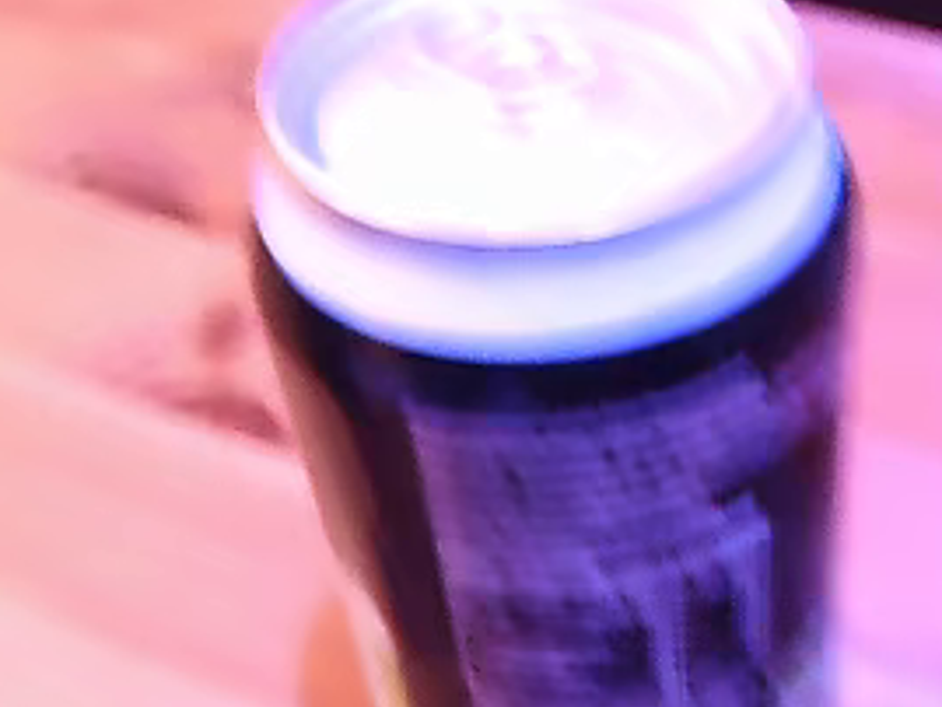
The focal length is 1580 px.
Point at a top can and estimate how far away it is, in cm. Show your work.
Position in the image: (534, 82)
Edge pixels: (260, 101), (812, 66)
Size in pixels = √((812 − 260)² + (101 − 66)²) = 553 px
Real size ≈ 5.5 cm
Depth = focal length × real size ÷ size in pixels = 1580 × 5.5 ÷ 553 = 15.7 cm
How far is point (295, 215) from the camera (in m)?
0.153
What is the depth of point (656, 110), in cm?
14.9
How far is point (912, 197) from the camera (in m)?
0.326
